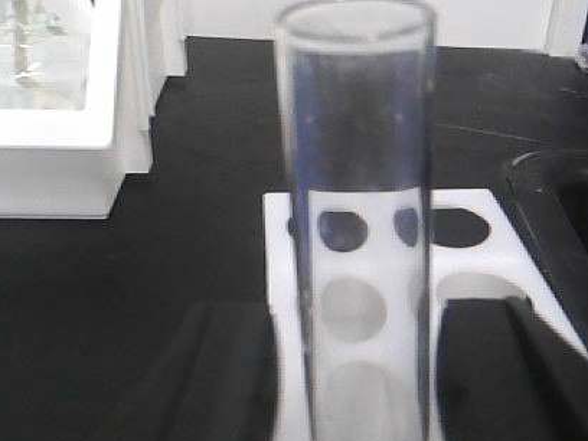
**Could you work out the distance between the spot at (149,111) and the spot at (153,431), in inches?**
12.8 inches

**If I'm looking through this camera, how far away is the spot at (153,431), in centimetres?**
8.2 centimetres

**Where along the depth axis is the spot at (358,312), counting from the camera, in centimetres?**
10.9 centimetres

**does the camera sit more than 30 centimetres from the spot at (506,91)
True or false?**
true

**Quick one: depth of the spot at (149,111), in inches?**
15.4 inches

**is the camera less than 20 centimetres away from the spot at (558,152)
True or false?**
false

